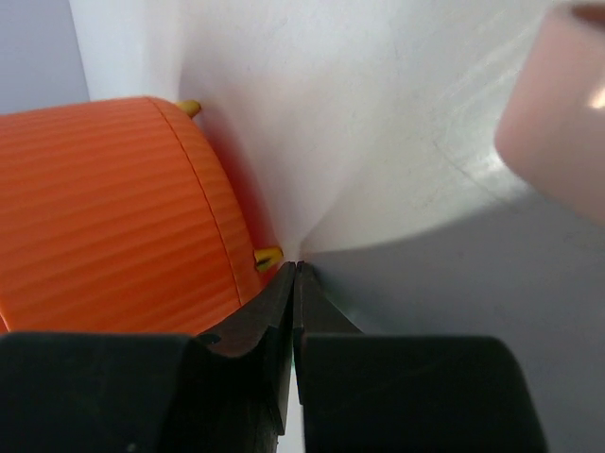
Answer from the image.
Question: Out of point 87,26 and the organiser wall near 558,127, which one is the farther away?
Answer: point 87,26

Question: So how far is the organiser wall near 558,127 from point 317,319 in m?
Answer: about 0.060 metres

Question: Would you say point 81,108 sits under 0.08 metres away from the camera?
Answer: no

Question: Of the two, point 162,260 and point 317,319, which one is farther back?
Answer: point 162,260

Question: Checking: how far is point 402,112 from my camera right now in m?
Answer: about 0.082 metres

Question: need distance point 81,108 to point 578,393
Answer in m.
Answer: about 0.185 metres

